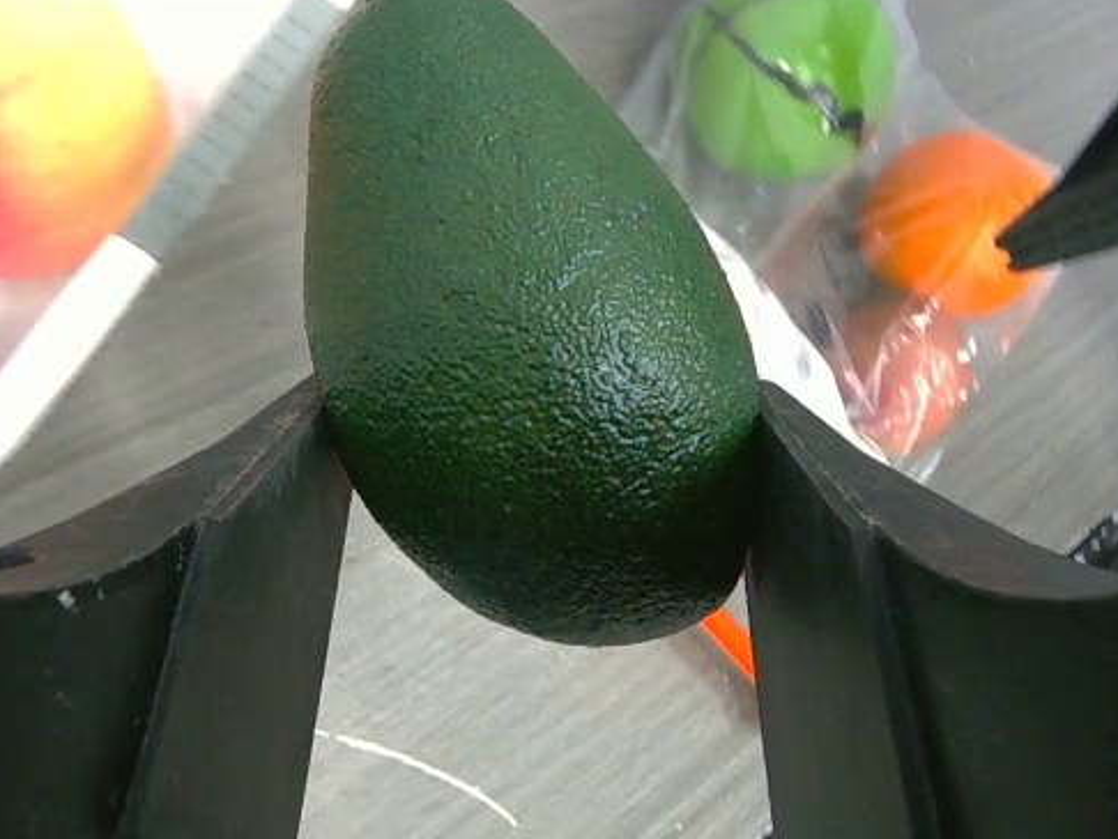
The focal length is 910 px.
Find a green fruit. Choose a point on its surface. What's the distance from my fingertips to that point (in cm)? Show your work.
Where the fingertips would meet: at (536, 394), depth ~ 14.9 cm
Green fruit: at (532, 343), depth ~ 11.0 cm
Forward = object depth - fingertip depth = 11.0 - 14.9 = -3.9 cm
Right of the fingertips ~ 0.0 cm
Down from the fingertips ~ -1.1 cm
Distance = sqrt(forward**2 + right**2 + down**2) = sqrt((-3.9)**2 + 0.0**2 + (-1.1)**2) = 4.1 cm
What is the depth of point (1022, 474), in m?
0.434
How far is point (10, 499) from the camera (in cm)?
24.6
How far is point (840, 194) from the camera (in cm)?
39.5
